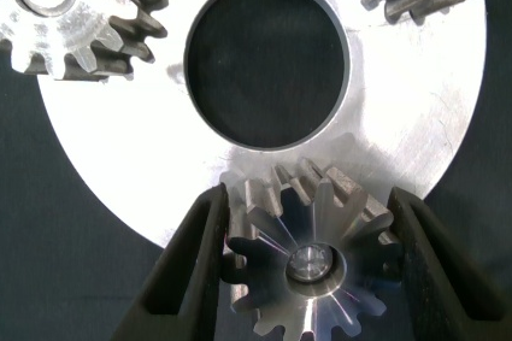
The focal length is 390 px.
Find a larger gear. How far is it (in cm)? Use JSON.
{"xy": [313, 241], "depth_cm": 10.6}
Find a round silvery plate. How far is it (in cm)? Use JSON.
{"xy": [149, 153], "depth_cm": 13.0}
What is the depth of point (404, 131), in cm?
13.1
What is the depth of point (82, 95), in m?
0.123
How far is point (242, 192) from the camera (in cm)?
13.3
